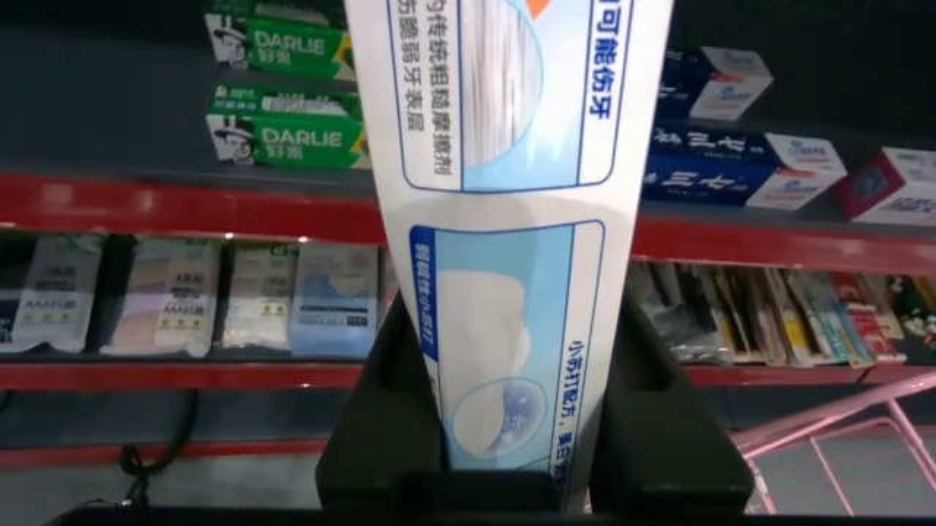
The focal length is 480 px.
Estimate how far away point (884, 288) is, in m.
1.044
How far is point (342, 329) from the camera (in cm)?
70.0
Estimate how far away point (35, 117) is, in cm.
34.2
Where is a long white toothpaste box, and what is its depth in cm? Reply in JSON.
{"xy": [717, 79], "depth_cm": 45.5}
